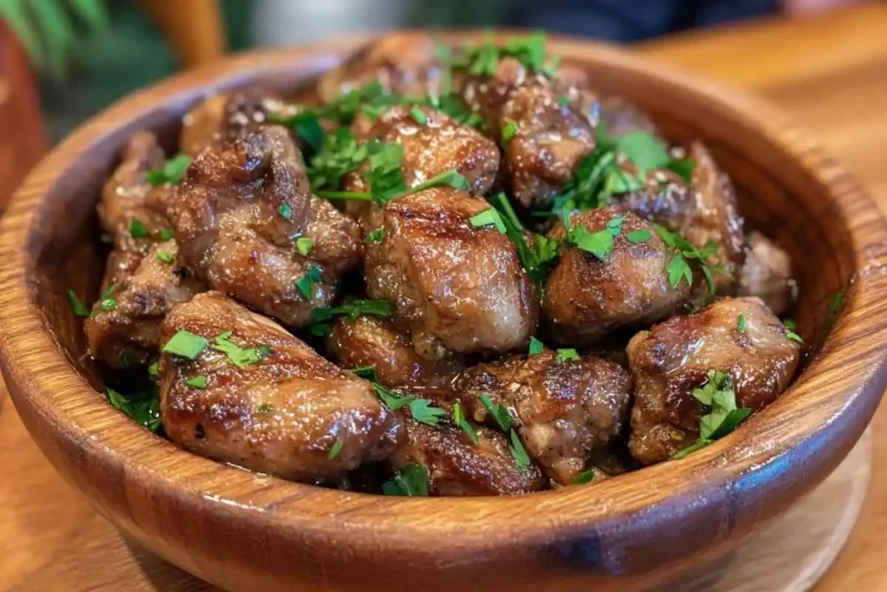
- How broad is the chopped parsley near (717,412) (cm)? Use a full sentence.
- Width-wise, the chopped parsley near (717,412) comes in at 1.3 cm.
- Tell me the width of the seared meat piece near (267,399) in the real world. Measure in cm. Use a full sentence.
- Side to side, the width of the seared meat piece near (267,399) is about 3.1 cm.
- If you measured the seared meat piece near (267,399) with a tape, what would you get along its longest side (cm)? Use a full sentence.
- Along its longest axis, the seared meat piece near (267,399) measures 5.7 cm.
- Please, the length of the green herb garnish near (239,352) (cm)? Use a full sentence.
- The estimate for the length of the green herb garnish near (239,352) is 1.3 cm.
- Length of the chopped parsley near (717,412) (cm)? Use a full sentence.
- Based on the photo, the length of the chopped parsley near (717,412) is estimated at 2.2 cm.
- What's the camera depth reading for the chopped parsley near (717,412) (cm)? Use a full sentence.
- The estimated depth of the chopped parsley near (717,412) from the camera is 33.5 cm.
